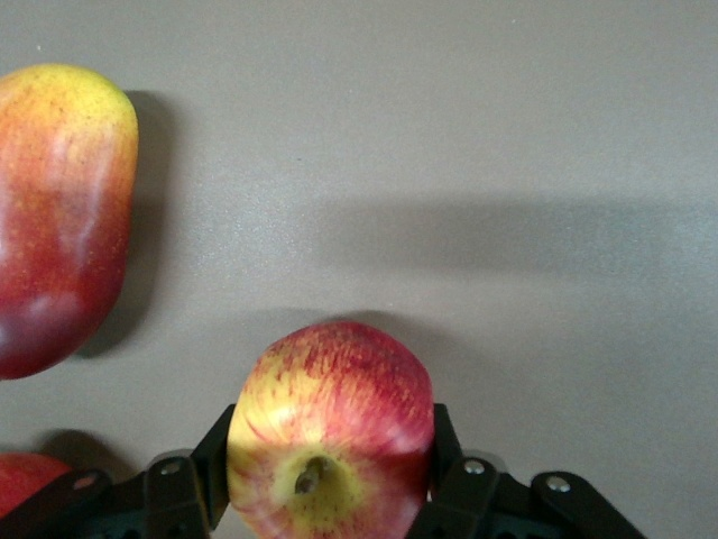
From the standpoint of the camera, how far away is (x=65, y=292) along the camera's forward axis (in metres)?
0.150

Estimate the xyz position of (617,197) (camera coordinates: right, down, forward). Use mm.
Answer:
(102, -31, 173)

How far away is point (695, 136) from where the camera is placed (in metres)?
0.169

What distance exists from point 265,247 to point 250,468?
93 millimetres

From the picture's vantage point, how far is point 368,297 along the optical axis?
7.28 inches

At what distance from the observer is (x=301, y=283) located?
0.612ft

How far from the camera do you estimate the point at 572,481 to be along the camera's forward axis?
10.3 cm

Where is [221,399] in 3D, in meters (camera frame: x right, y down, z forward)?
(-0.063, 0.056, 0.195)

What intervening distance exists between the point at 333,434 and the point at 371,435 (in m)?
0.011

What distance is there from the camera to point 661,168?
0.171m

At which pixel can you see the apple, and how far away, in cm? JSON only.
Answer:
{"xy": [330, 432], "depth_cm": 12.1}

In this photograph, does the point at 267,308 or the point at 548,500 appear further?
the point at 267,308

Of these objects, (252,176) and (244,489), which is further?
(252,176)

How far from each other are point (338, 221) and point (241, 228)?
0.042 meters

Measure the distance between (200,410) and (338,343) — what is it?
97 millimetres

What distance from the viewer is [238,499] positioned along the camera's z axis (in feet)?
0.410

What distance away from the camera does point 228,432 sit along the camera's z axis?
0.134m

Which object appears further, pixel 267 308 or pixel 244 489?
pixel 267 308
